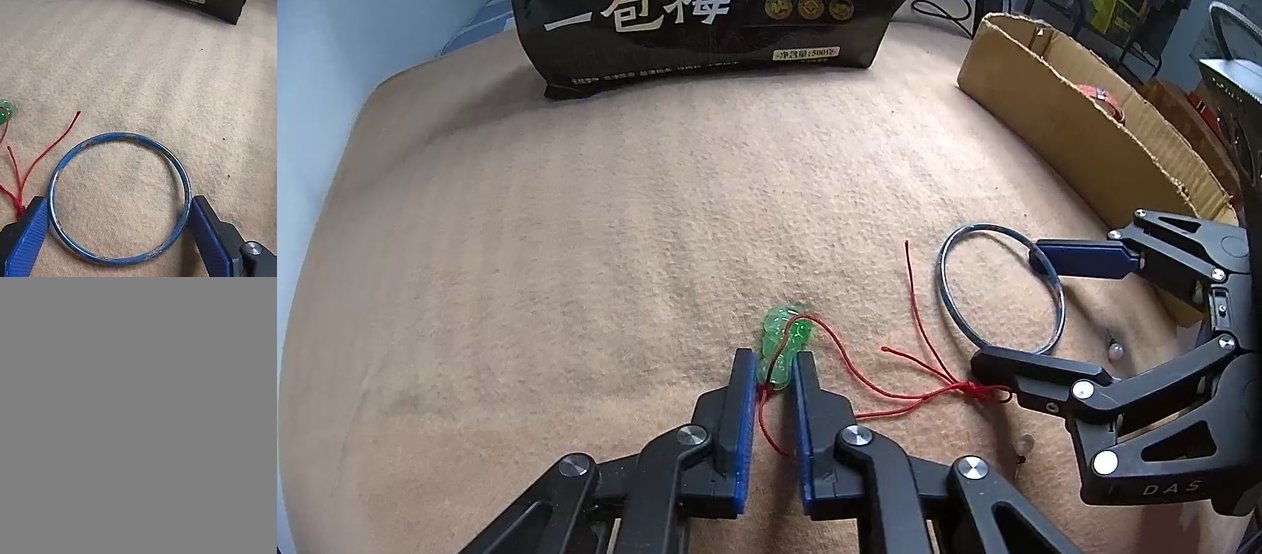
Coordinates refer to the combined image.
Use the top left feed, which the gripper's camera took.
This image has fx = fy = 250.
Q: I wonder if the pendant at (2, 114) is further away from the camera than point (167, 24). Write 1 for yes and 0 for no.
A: 0
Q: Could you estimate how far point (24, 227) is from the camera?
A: 3.3 inches
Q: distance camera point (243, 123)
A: 5.5 inches
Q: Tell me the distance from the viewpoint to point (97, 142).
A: 5.2 inches
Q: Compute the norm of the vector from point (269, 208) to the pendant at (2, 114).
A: 6.5 inches
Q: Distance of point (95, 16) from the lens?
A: 7.5 inches
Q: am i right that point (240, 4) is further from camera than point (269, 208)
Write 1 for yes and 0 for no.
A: 1
